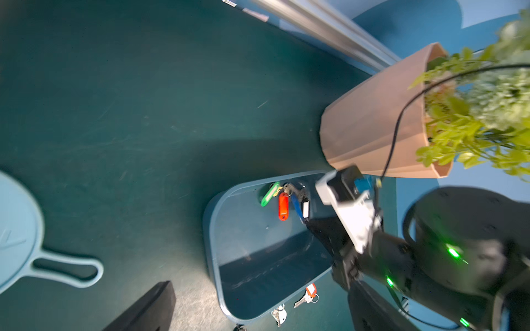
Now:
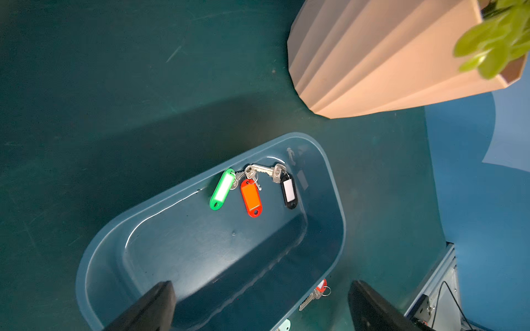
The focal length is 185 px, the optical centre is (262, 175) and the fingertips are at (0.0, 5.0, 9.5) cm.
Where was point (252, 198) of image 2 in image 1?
[283, 206]
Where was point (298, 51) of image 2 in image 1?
[330, 124]
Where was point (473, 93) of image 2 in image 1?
[423, 177]
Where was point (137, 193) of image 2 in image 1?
[222, 178]
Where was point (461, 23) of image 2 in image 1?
[419, 142]
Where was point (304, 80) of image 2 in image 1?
[329, 143]
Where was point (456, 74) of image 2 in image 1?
[415, 163]
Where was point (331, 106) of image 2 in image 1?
[343, 161]
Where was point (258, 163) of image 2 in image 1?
[292, 184]
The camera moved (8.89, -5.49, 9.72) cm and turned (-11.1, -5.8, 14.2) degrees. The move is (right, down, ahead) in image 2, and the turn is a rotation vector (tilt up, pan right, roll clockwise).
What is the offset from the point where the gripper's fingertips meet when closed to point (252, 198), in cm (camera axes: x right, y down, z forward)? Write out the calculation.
Match in image 1: (283, 206)
Lens distortion: small
Corrected for the turn = (283, 206) rotated by (11.1, 5.8, -14.2) degrees = (304, 162)
Shift in x = 304 − 252 = 52 px
Pixels from centre = 304 − 262 = 42 px
Depth = (focal length × move right − pixels from centre × move ahead) / shift = (185 × 8.89 − 42 × 9.72) / 52 = (1644.65 − 408.24) / 52 = 1236.41 / 52 = 23.8 cm
Right of the camera ≈ -1.2 cm
Down from the camera ≈ 2.7 cm
Offset = (right, down, depth) − fingertips = (-1.2, 2.7, 23.8) − (0.0, 5.0, 9.5) = (-1.2, -2.3, 14.3) cm
If I closed now, would that point be between the fingertips? no
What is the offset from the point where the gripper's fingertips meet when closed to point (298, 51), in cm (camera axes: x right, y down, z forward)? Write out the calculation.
Match in image 1: (330, 124)
Lens distortion: small
Corrected for the turn = (330, 124) rotated by (11.1, 5.8, -14.2) degrees = (338, 59)
Shift in x = 338 − 298 = 40 px
Pixels from centre = 338 − 262 = 76 px
Depth = (focal length × move right − pixels from centre × move ahead) / shift = (185 × 8.89 − 76 × 9.72) / 40 = (1644.65 − 738.72) / 40 = 905.93 / 40 = 22.6 cm
Right of the camera ≈ 4.4 cm
Down from the camera ≈ -14.3 cm
Offset = (right, down, depth) − fingertips = (4.4, -14.3, 22.6) − (0.0, 5.0, 9.5) = (4.4, -19.3, 13.1) cm
If I closed now, would that point be between the fingertips? no
